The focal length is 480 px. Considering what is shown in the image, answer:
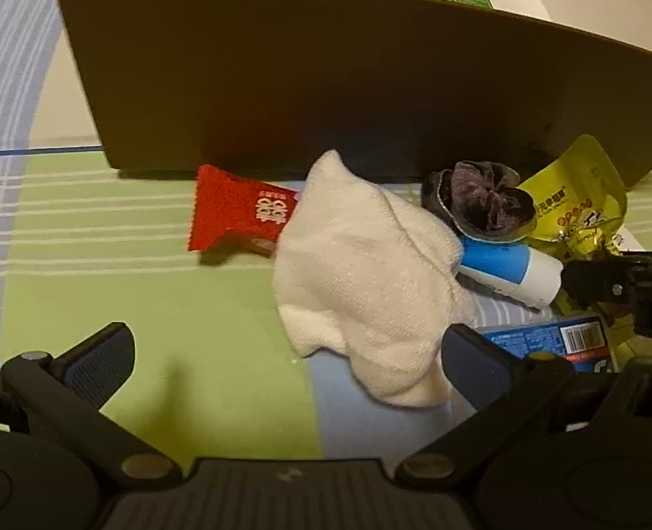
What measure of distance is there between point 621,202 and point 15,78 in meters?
0.351

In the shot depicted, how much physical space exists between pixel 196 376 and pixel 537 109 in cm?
19.9

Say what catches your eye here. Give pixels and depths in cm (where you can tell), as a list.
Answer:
- blue barcoded packet (554,345)
- brown box (367,77): 18.2 cm
- blue-and-white tube (510,269): 22.4 cm
- white cloth (367,279): 17.8 cm
- yellow pouch (580,194): 21.5 cm
- red packet (244,213): 21.2 cm

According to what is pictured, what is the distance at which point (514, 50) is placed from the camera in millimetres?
169

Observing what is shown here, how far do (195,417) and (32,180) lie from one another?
15.3 centimetres

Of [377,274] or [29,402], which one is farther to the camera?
[377,274]

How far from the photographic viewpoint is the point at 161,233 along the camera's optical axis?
0.743 feet

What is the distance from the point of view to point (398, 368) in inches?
7.00

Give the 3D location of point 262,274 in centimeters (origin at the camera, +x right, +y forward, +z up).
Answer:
(-3.0, 22.8, -0.5)

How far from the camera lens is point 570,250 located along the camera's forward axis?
222 millimetres

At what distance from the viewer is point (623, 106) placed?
205 mm

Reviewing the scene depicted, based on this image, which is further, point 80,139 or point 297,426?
point 80,139

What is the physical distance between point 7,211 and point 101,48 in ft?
0.384

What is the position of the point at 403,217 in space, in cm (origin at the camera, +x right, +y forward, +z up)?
(3.1, 18.9, 1.9)

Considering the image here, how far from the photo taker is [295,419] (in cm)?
20.4

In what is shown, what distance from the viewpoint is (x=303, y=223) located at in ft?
0.635

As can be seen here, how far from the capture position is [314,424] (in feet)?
0.670
